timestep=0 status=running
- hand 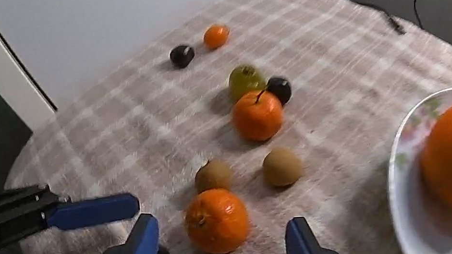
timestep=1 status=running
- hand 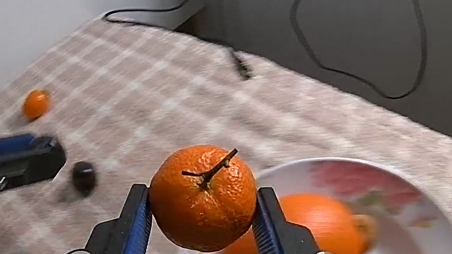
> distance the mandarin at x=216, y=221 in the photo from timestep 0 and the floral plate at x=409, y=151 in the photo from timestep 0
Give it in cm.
It comes to 12.8 centimetres.
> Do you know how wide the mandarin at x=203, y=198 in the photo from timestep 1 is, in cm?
Best guess: 3.5 centimetres.
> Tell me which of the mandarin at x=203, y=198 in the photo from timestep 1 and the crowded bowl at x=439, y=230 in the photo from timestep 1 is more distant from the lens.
My answer is the crowded bowl.
